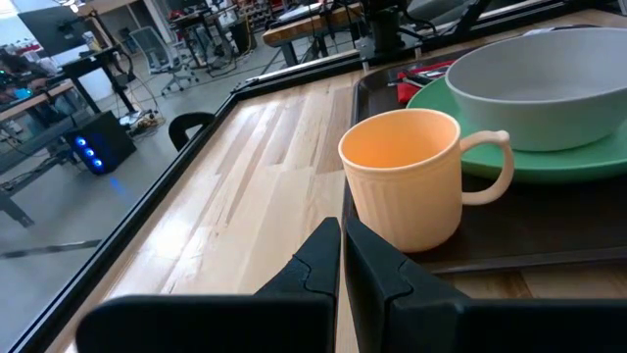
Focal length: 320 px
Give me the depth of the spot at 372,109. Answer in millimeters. Close to 503 millimeters.
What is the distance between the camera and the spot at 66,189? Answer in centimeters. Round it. The camera is 313 centimeters from the spot at 66,189.
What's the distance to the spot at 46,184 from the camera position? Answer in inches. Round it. 135 inches from the camera.
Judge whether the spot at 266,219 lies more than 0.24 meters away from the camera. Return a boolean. True
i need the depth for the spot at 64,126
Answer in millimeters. Around 3105 millimeters.
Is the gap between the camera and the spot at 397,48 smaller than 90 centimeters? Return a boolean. True
